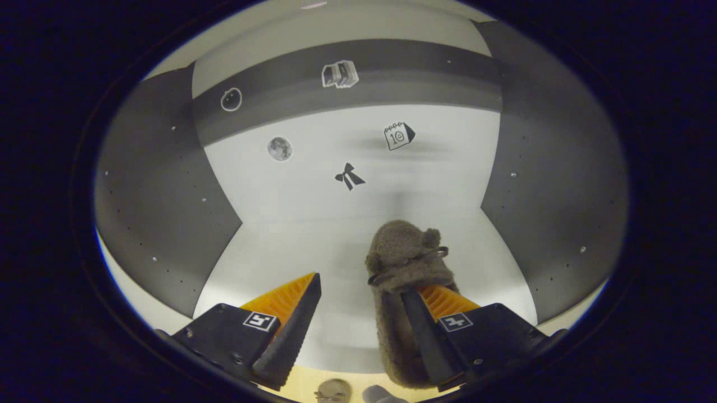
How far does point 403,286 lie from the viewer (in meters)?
0.117

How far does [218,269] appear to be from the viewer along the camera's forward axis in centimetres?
22.1

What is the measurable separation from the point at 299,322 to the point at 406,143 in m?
0.247

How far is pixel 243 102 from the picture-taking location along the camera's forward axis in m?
0.175

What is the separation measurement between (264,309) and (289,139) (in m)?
0.230

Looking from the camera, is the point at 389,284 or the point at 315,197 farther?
the point at 315,197

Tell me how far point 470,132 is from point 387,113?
12.5 centimetres

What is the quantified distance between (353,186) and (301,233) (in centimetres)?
13.0

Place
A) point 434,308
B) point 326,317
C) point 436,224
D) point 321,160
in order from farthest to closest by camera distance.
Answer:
point 436,224
point 321,160
point 326,317
point 434,308

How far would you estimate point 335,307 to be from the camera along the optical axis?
0.177m

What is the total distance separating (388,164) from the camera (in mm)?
245

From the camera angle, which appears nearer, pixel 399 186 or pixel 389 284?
pixel 389 284

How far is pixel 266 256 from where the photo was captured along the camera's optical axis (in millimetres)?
254

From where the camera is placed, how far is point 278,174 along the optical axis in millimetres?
257

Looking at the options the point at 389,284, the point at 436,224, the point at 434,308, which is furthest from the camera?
the point at 436,224

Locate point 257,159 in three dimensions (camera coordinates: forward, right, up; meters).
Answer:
(0.238, -0.160, 0.082)

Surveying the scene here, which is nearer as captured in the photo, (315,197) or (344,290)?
(344,290)

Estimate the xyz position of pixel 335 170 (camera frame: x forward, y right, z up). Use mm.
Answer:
(253, -35, 58)

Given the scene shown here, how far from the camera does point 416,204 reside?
0.289 meters

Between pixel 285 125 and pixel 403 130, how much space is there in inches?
6.25

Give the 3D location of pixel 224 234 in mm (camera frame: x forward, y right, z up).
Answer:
(265, -259, -63)

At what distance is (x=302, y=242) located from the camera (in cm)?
27.8

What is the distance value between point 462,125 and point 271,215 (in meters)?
0.367
